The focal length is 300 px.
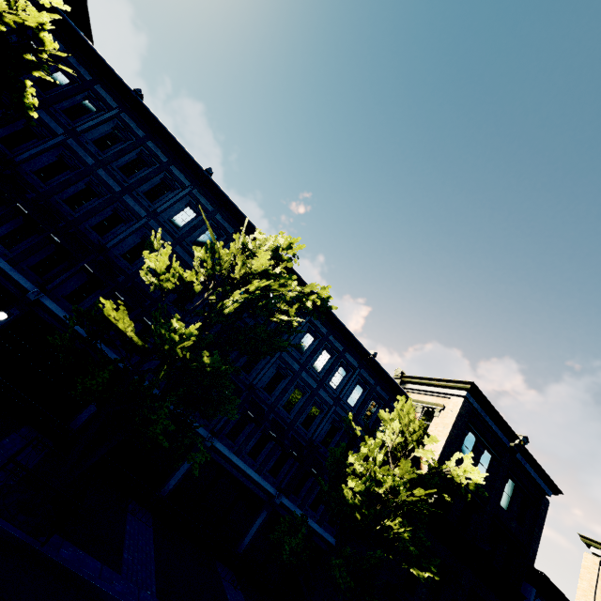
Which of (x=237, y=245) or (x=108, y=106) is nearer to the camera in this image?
(x=237, y=245)

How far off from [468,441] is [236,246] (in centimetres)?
1759

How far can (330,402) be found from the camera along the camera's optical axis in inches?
733

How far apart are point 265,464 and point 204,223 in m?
13.5

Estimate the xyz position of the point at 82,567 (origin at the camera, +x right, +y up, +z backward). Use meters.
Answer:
(-5.46, -6.68, -7.51)

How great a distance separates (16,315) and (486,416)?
2502cm

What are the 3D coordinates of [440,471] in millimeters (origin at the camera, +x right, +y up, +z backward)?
(5519, -6737, -11812)

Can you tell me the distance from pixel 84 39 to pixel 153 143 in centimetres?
527

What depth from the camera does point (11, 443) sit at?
32.1 feet

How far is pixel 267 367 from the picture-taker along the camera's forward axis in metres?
17.0

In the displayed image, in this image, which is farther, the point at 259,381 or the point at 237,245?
the point at 259,381

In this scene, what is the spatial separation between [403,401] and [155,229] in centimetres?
1466

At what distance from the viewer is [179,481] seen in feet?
46.7

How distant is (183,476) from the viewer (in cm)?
1433

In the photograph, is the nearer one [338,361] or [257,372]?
[257,372]

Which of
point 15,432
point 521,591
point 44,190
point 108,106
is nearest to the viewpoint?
point 15,432

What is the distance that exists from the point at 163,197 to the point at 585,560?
3834 cm

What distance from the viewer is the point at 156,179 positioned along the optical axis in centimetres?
1598

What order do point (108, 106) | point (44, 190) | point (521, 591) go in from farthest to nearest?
point (521, 591) → point (108, 106) → point (44, 190)

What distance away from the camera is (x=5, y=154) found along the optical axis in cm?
1320

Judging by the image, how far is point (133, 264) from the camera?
48.8 feet

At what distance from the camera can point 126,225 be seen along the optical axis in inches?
590

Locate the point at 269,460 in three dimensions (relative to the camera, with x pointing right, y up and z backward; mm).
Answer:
(-1657, -8692, -16312)
